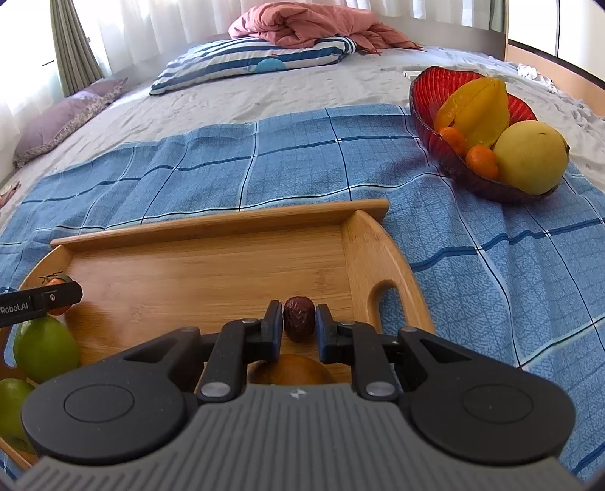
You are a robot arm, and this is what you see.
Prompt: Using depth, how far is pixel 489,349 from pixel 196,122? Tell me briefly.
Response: ~56.4 cm

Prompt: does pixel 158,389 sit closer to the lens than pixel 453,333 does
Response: yes

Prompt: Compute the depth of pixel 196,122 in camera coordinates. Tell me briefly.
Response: Estimated at 49.3 cm.

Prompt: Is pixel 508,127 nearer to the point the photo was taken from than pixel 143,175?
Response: yes

